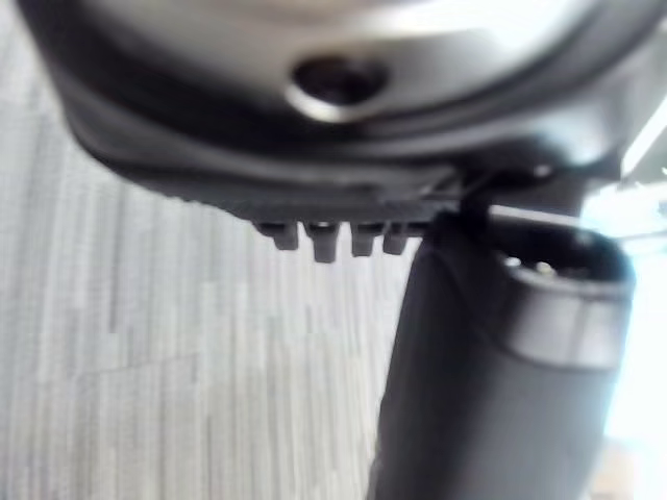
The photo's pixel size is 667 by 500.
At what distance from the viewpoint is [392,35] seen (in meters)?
0.04

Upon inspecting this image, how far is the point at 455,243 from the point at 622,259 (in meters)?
0.02

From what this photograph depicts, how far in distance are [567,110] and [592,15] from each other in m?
0.01

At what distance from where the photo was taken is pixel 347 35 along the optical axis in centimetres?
3.9

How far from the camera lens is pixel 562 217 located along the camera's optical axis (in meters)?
0.05

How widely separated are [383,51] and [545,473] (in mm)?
64

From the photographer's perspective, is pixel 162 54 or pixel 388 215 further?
pixel 388 215

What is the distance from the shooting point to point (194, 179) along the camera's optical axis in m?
0.05

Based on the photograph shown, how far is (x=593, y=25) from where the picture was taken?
38 millimetres

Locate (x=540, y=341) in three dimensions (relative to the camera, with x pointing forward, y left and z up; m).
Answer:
(0.044, -0.027, -0.010)

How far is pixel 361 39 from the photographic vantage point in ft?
0.13

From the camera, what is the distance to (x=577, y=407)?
0.148ft

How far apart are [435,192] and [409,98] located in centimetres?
1.5

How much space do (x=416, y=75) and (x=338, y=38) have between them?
0.01m

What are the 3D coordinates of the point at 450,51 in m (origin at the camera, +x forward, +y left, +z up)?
(0.040, -0.013, 0.028)

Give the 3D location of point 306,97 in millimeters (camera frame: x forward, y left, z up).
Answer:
(43, 6, 24)

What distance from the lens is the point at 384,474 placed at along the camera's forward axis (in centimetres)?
6.5

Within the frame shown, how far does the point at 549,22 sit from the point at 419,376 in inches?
2.07

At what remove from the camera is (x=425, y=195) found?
5.1 centimetres
